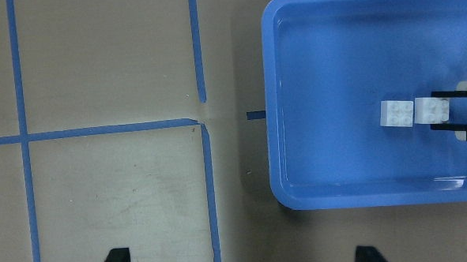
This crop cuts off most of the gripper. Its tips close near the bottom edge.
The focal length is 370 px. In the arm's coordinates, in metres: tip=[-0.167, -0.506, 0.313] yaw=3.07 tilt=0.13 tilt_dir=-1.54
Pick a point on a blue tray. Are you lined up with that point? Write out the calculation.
Blue tray: pixel (344, 50)
Going straight down, the gripper lands at: (231, 168)
Error right in the picture ≈ 0.149 m
Error up in the picture ≈ 0.149 m
Picture right, in the arm's axes = (cos(yaw), sin(yaw)) = (cos(3.07), sin(3.07)) = (-0.997, 0.072)
Picture up, in the arm's axes = (-sin(yaw), cos(yaw)) = (-0.072, -0.997)
Move = error right × picture right + error up × picture up = 0.149 × (-0.997, 0.072) + 0.149 × (-0.072, -0.997) = (-0.159, -0.138) m
Goal = tip + move = (-0.167, -0.506) + (-0.159, -0.138) = (-0.326, -0.644) m
Distance to move = √((-0.159)² + (-0.138)²) = 0.211 m
Lined up (within 0.02 m)? 0.211 ≥ 0.02, so no
